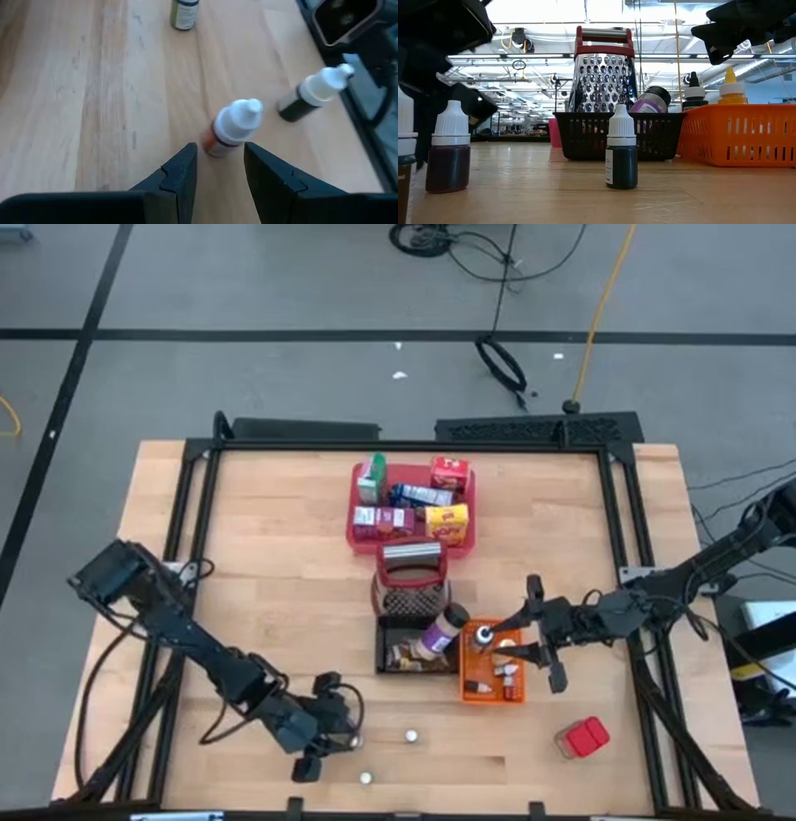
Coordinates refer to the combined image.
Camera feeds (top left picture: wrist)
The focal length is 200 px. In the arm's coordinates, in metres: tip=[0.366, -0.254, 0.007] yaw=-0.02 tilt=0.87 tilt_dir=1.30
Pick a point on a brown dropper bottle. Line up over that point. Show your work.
Brown dropper bottle: at (231, 128)
Going straight down, the gripper lands at: (219, 149)
Error right in the image ≈ -0.004 m
Error up in the image ≈ 0.001 m
Image right, in the arm's axes = (cos(yaw), sin(yaw)) = (cos(-0.02), sin(-0.02)) = (1.000, -0.020)
Image up, in the arm's axes = (-sin(yaw), cos(yaw)) = (0.020, 1.000)
Move = error right × image right + error up × image up = -0.004 × (1.000, -0.020) + 0.001 × (0.020, 1.000) = (-0.004, 0.001) m
Goal = tip + move = (0.366, -0.254) + (-0.004, 0.001) = (0.362, -0.253) m
Distance to move = √((-0.004)² + 0.001²) = 0.004 m
Lined up to begin with (within 0.02 m)? 0.004 < 0.02, so yes
